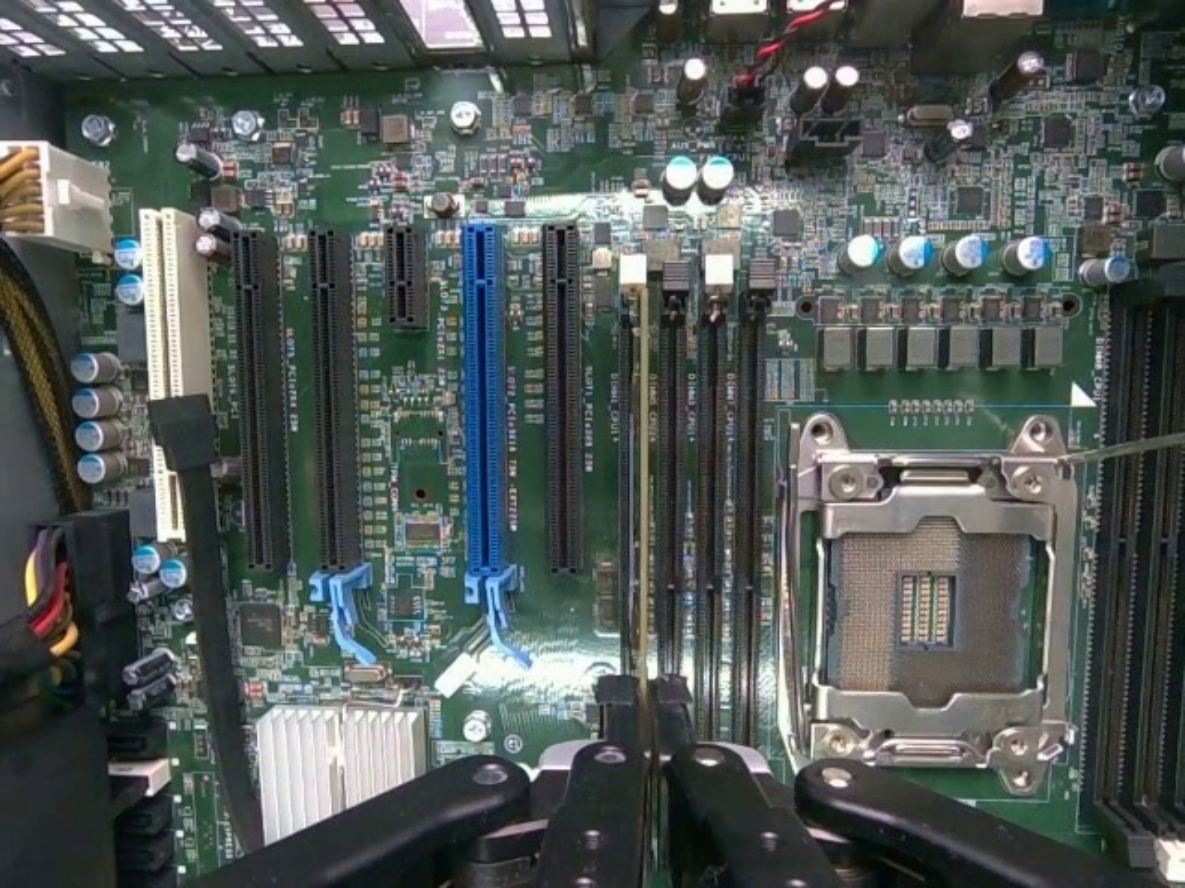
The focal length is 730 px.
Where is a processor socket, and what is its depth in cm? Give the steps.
Position in the image: (928, 563)
Opposite edges: (923, 765), (929, 452)
Span in the image = √((929 - 923)² + (765 - 452)²) = 313 px
Physical span ≈ 8.3 cm
Distance = focal length × physical span / span in the image = 730 × 8.3 / 313 = 19.4 cm
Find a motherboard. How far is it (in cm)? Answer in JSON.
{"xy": [652, 361], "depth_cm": 19.0}
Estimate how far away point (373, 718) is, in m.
0.198
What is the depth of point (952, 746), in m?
0.192
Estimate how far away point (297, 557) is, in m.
0.203
